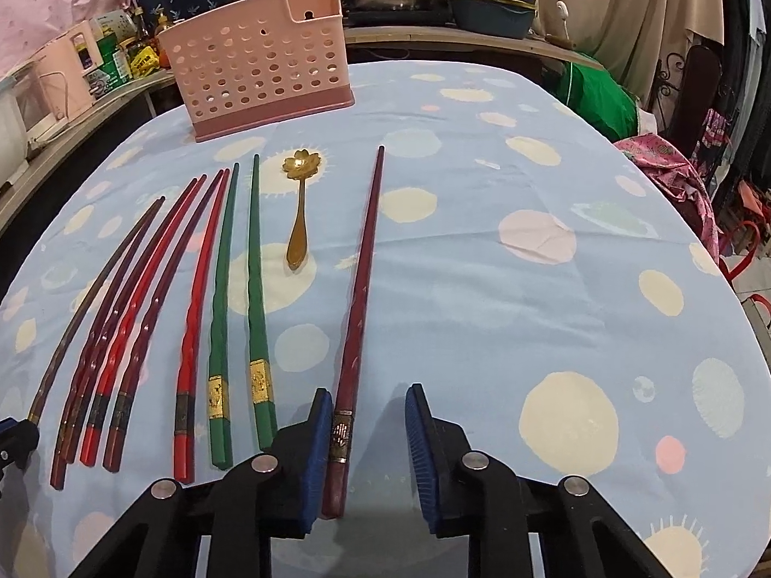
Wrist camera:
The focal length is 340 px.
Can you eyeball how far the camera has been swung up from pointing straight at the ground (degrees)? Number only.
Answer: 39
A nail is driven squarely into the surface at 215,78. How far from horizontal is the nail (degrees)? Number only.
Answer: 1
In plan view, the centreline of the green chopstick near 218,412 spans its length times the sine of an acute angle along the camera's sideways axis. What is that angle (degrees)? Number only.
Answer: 9
